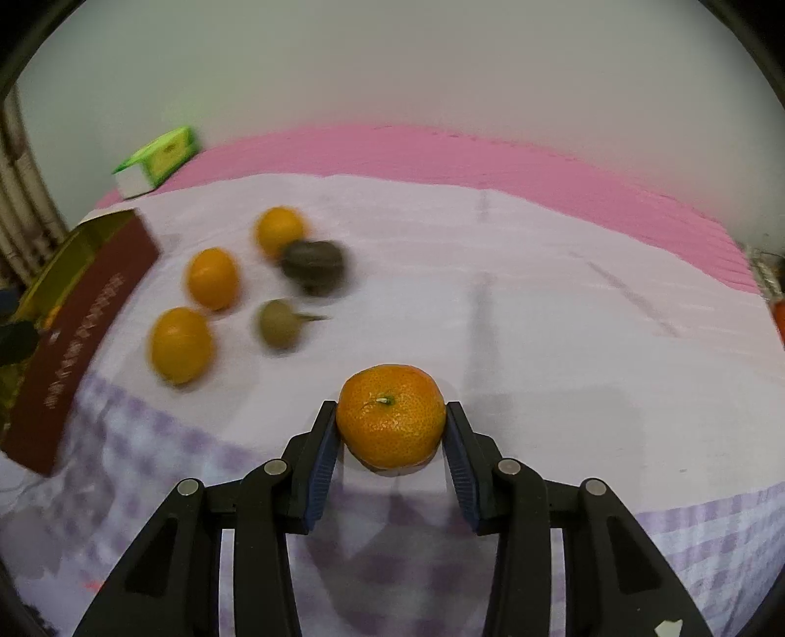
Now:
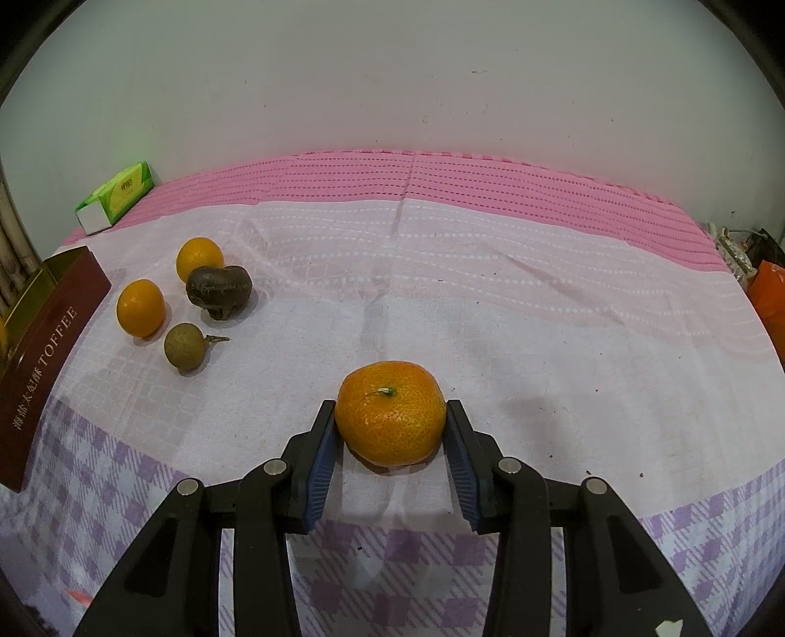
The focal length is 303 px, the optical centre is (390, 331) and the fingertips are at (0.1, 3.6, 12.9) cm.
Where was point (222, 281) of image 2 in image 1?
[323, 256]
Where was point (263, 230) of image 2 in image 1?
[342, 204]
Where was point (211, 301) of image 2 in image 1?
[310, 276]
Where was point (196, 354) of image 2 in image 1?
[294, 332]
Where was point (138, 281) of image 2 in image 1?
[208, 250]
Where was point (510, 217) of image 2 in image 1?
[581, 219]
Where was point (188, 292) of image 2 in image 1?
[277, 265]
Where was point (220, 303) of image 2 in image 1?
[318, 278]
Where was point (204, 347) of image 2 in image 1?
[301, 325]
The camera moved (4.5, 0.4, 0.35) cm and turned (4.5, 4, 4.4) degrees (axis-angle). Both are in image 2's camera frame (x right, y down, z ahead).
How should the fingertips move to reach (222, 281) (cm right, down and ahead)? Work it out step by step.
Match in image 1: (323, 256)
Lens distortion: too large to triangulate
Depth by eye ≈ 14.6 cm
Right of the camera ≈ -9.2 cm
Down from the camera ≈ -2.8 cm
From the fingertips = (right, down, depth) - fingertips = (-9.2, -2.8, 14.6) - (0.1, 3.6, 12.9) = (-9.3, -6.4, 1.7) cm
If I closed now, would that point be between the fingertips? no
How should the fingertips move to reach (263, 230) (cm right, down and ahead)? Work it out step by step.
Match in image 1: (342, 204)
Lens distortion: too large to triangulate
Depth by eye ≈ 22.5 cm
Right of the camera ≈ -10.5 cm
Down from the camera ≈ -8.4 cm
From the fingertips = (right, down, depth) - fingertips = (-10.5, -8.4, 22.5) - (0.1, 3.6, 12.9) = (-10.6, -12.0, 9.6) cm
If I closed now, would that point be between the fingertips? no
